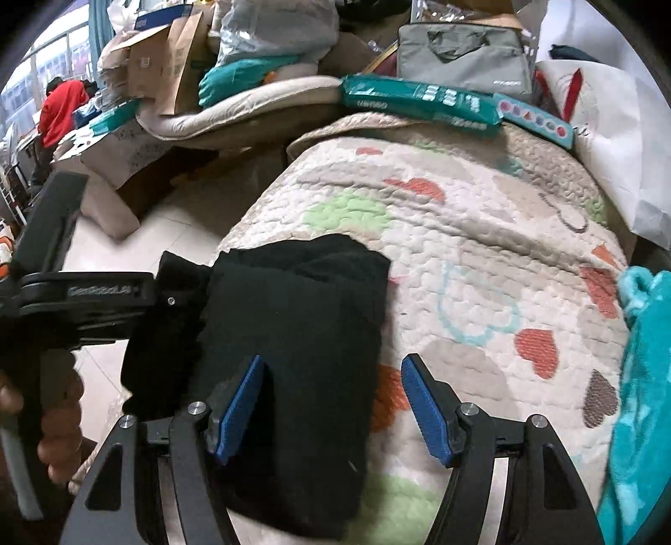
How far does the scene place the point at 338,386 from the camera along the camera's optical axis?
142mm

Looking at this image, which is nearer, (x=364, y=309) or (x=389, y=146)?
(x=364, y=309)

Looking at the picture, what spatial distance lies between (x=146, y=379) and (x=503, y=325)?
308 millimetres

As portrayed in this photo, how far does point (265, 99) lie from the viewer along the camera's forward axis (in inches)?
15.81

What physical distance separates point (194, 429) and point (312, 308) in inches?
4.41

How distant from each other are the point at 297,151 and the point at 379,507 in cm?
55.7

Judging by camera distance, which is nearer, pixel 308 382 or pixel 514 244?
pixel 308 382

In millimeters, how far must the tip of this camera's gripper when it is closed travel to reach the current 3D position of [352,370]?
28

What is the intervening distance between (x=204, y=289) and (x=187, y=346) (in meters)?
0.05

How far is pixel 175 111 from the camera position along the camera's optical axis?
479 millimetres

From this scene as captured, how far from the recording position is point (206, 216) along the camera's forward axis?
865 millimetres

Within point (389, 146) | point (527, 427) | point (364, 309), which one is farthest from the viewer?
point (389, 146)

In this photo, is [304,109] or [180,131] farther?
[180,131]

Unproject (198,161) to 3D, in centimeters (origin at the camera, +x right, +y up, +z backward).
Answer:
(-64.2, 61.8, -101.5)

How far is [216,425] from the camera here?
67 millimetres

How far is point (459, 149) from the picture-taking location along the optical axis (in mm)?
407

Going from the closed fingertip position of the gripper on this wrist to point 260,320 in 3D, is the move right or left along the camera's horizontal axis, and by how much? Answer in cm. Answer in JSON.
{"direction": "left", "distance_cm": 4.7}

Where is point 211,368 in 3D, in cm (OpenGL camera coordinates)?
(-7.7, -5.1, -14.7)

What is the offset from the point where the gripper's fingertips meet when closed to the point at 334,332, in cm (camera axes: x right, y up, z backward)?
(0.0, 1.0, -2.9)

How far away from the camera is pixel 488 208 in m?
0.30

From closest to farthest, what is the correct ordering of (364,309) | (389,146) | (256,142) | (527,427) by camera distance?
(527,427) → (364,309) → (389,146) → (256,142)

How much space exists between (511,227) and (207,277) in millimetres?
327

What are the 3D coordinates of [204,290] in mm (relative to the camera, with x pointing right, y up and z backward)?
(-96, -1, -178)

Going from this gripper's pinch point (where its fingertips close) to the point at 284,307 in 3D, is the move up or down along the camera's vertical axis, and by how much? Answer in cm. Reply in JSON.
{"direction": "up", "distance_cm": 2.4}

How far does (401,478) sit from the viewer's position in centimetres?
14.1

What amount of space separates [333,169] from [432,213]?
163 mm

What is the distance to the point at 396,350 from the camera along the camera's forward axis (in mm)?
203
